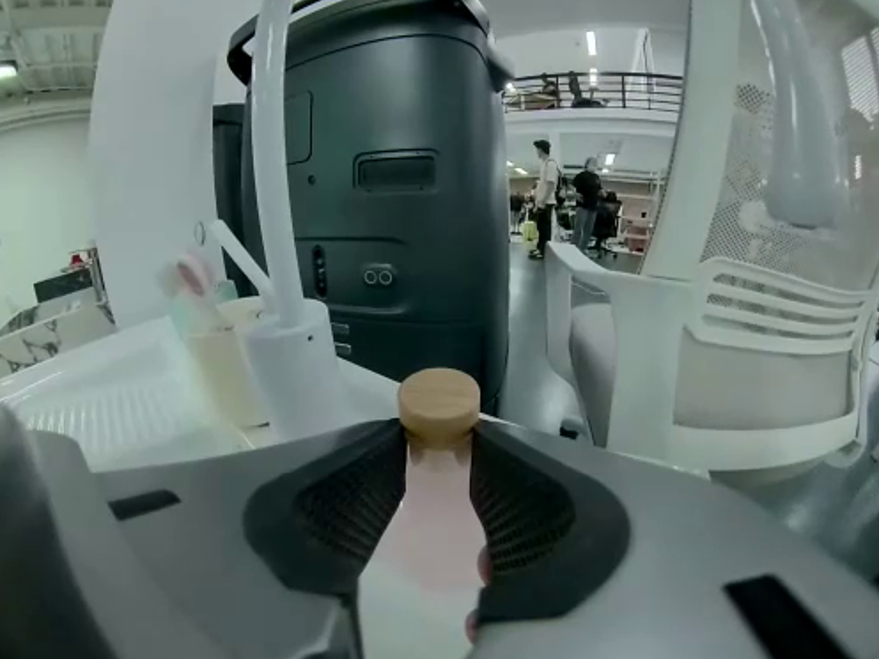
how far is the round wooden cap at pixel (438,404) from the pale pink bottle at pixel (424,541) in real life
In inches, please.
3.2

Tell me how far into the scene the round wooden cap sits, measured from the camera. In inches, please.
4.0

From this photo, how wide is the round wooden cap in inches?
1.2

